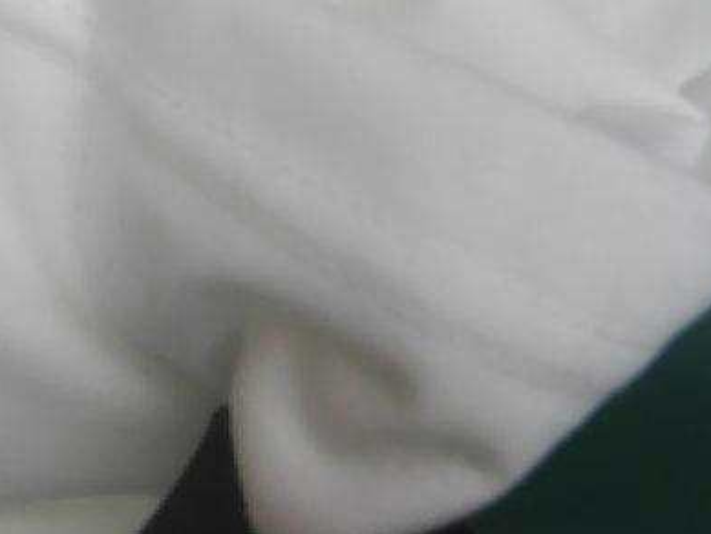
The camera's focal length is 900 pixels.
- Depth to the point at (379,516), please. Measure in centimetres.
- Approximately 8.9 cm
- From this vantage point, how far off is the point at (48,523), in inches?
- Approximately 4.9 in
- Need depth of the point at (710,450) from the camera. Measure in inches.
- Approximately 5.1 in
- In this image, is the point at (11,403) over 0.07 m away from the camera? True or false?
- True
